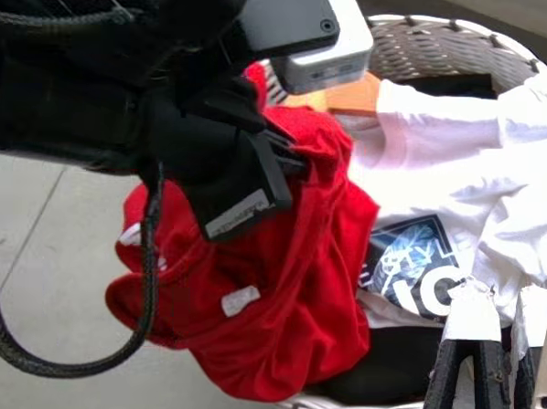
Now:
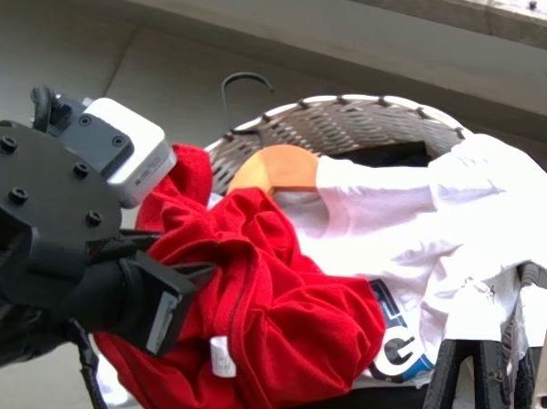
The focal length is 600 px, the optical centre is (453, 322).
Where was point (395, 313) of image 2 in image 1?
[447, 252]
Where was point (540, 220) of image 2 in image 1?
out of view
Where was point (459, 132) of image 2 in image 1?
[533, 65]
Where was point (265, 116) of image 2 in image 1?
hidden
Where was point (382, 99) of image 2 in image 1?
[453, 23]
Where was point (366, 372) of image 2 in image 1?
[413, 310]
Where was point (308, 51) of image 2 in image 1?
out of view
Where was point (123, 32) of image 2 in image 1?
out of view
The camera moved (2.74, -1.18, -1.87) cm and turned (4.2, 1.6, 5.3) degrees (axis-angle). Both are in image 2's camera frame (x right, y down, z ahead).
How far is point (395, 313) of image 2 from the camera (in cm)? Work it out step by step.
In image 1: (447, 252)
Lens distortion: small
Without the rotation = (447, 252) rotated by (-4.2, -1.6, -5.3) degrees = (426, 298)
Parallax in x = 426 − 395 = 31 px
Pixels from centre = 426 − 453 = -27 px
Depth = (focal length × move right − pixels from centre × move ahead) ÷ parallax = (600 × 2.74 − (-27) × (-1.87)) ÷ 31 = (1644 − 50.49) ÷ 31 = 1593.51 ÷ 31 = 51.4 cm
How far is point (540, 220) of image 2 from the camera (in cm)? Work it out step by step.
In image 1: out of view, so can't triangulate
Depth by eye ≈ 46.0 cm
